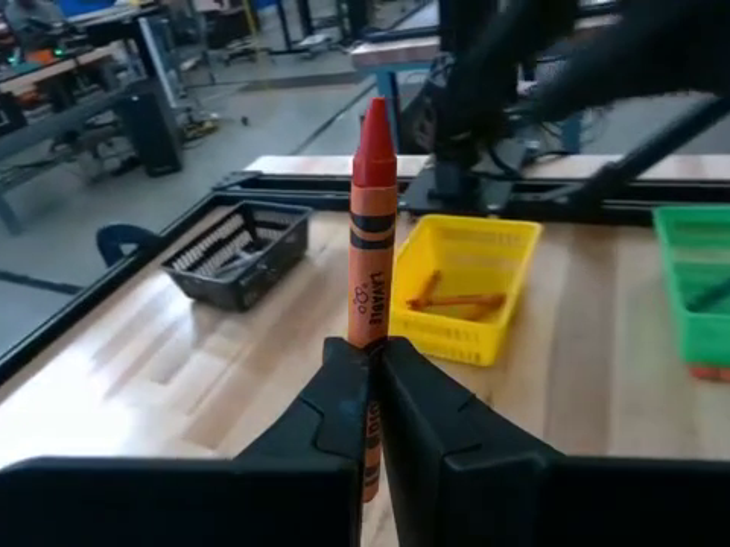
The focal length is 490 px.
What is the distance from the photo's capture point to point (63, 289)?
7.891 feet

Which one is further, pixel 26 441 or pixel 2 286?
pixel 2 286

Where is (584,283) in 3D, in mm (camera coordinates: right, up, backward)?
(203, -9, -472)

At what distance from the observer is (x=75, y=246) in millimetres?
2798

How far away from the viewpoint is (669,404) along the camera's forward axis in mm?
353

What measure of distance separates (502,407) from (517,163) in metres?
0.38

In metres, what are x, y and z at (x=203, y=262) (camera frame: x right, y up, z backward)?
(-0.190, 0.013, -0.563)

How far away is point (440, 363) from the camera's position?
16.28 inches

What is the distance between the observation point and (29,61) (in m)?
3.23

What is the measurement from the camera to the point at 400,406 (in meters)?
0.08

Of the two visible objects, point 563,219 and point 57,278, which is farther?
point 57,278

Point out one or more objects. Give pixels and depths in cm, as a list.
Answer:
- yellow tray (464, 289): 48.9 cm
- orange-red crayon (368, 228): 9.3 cm

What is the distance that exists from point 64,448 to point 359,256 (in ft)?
1.37

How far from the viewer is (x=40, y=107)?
3.28 metres

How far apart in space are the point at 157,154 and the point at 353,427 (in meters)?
3.88

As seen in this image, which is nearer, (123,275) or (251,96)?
(123,275)

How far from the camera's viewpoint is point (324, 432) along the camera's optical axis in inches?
2.50

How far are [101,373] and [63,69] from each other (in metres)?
3.52
